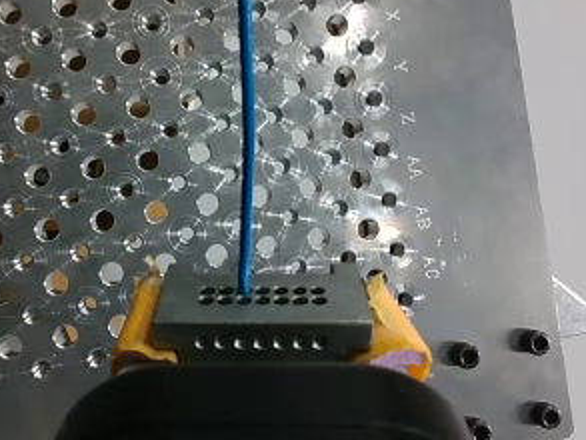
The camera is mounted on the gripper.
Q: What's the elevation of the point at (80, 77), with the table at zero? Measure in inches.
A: 0.0
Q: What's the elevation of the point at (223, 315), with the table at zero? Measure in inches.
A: 4.8
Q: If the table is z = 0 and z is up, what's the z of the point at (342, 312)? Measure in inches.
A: 4.9
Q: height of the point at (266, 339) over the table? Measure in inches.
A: 4.8
